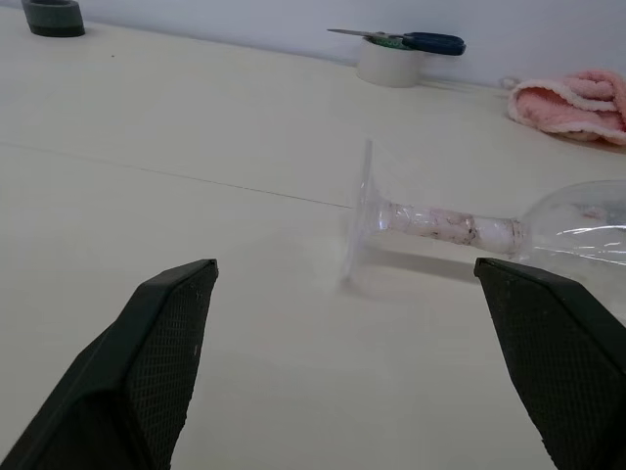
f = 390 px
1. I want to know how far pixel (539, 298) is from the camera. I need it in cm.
about 7.6 cm
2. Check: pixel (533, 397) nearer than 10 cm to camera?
yes
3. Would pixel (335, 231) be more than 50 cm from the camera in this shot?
no
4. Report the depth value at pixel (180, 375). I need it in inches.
about 2.9 in
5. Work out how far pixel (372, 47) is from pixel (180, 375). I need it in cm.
about 49.0 cm
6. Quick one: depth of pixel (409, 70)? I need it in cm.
about 48.3 cm
